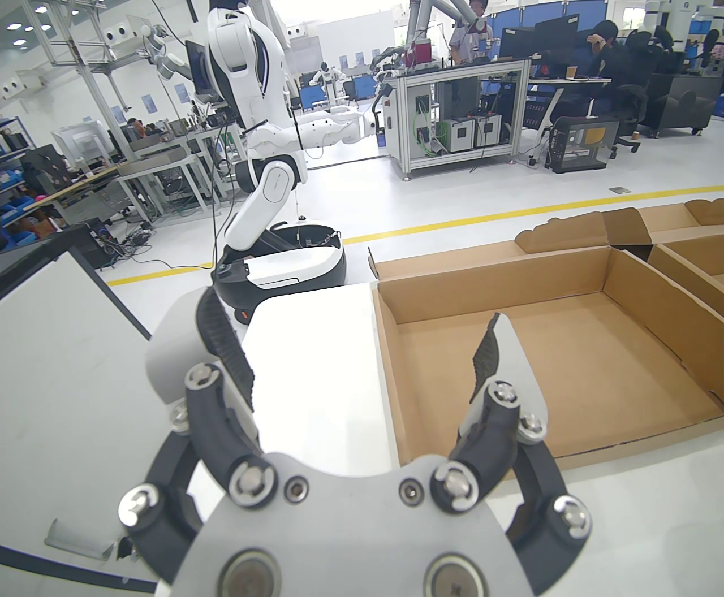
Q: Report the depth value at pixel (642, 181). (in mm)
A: Approx. 2066 millimetres
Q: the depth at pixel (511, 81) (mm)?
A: Approx. 2441 millimetres
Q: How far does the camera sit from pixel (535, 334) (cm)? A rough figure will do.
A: Approx. 33 centimetres
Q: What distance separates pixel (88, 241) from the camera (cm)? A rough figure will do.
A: Approx. 239 centimetres
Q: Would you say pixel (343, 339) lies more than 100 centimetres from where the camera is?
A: Nope
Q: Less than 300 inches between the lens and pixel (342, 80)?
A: Yep
